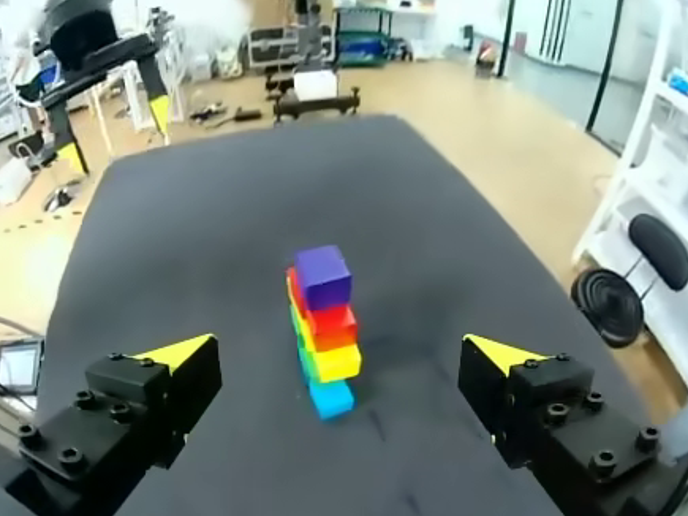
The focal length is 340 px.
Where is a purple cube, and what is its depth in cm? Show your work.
Position in the image: (321, 273)
Opposite edges: (317, 249), (331, 308)
Apparent span = sqrt((331 - 317)^2 + (308 - 249)^2) = 61 px
True span ≈ 4.0 cm
Distance from the camera = focal length * true span / apparent span = 340 * 4.0 / 61 = 22.3 cm
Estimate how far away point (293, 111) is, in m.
2.300
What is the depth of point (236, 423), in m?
0.253
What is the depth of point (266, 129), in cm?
68.0
